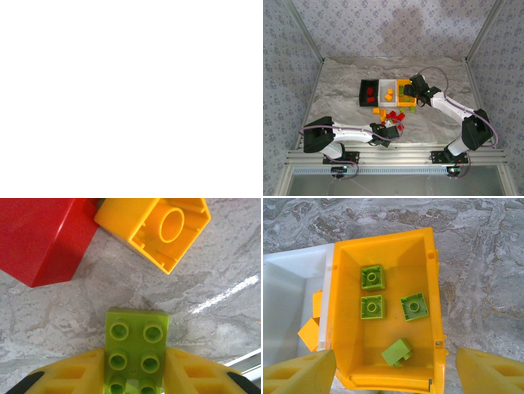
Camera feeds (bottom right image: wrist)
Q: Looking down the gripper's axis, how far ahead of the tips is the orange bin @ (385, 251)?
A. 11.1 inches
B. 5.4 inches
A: B.
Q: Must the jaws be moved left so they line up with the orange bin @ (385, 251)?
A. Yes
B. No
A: A.
